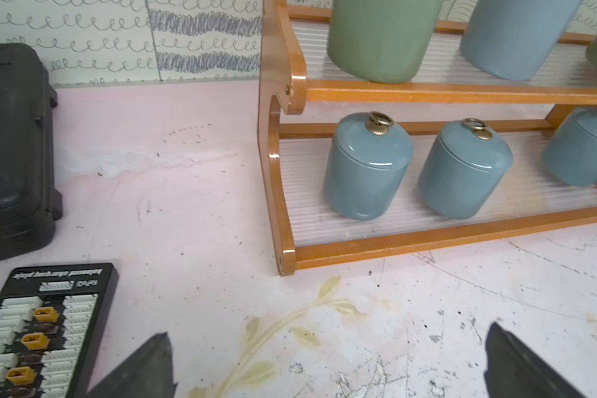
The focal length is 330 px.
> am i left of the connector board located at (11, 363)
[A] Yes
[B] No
B
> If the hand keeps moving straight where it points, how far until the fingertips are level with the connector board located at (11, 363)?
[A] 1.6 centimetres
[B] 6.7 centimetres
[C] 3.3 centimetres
B
